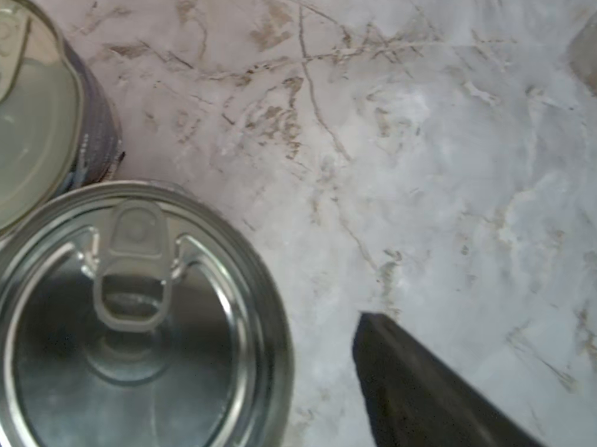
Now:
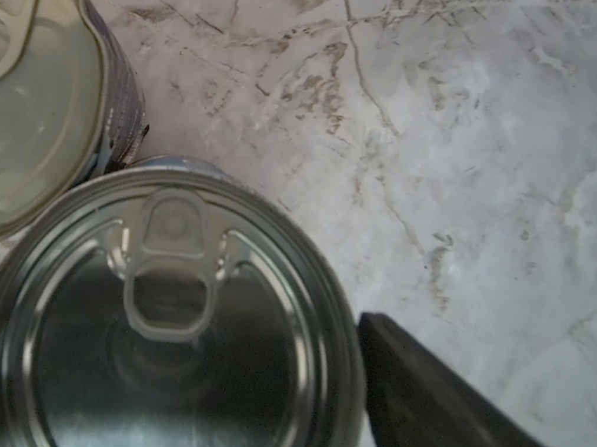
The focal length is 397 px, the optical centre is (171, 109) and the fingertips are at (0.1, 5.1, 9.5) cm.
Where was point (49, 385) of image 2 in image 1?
[27, 373]
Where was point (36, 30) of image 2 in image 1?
[23, 68]
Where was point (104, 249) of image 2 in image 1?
[77, 252]
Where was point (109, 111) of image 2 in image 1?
[84, 136]
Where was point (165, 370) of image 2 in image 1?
[128, 359]
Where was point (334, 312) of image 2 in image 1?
[270, 304]
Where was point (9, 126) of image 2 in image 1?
out of view
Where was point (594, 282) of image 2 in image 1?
[527, 293]
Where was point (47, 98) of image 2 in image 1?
[32, 125]
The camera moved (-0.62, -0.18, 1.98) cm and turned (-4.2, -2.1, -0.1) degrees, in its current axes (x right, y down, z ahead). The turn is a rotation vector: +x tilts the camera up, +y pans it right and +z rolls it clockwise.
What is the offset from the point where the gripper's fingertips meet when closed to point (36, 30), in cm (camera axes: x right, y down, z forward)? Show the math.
Same point in image 1: (23, 68)
Lens distortion: small
Without the rotation = (23, 68) rotated by (4.2, 2.1, 0.1) degrees = (38, 39)
Parallax in y = 39 - 30 = 9 px, too small to triangulate
Depth ≈ 9.7 cm
Right of the camera = (x - centre x) · depth / focal length = (36 - 171) · 9.7 / 397 = -3.3 cm
Down from the camera = (y - centre y) · depth / focal length = (30 - 109) · 9.7 / 397 = -1.9 cm
Offset = (right, down, depth) - fingertips = (-3.3, -1.9, 9.7) - (0.1, 5.1, 9.5) = (-3.4, -7.0, 0.2) cm
Would closing now pinch that exact spot? no
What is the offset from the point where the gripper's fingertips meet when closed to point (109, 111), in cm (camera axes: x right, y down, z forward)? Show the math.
Same point in image 1: (84, 136)
Lens distortion: small, but non-square pixels can throw off triangulation
Depth ≈ 10.0 cm
Right of the camera = (x - centre x) · depth / focal length = (109 - 171) · 10.0 / 397 = -1.6 cm
Down from the camera = (y - centre y) · depth / focal length = (111 - 109) · 10.0 / 397 = 0.1 cm
Offset = (right, down, depth) - fingertips = (-1.6, 0.1, 10.0) - (0.1, 5.1, 9.5) = (-1.7, -5.0, 0.5) cm
Would closing now pinch that exact spot? no
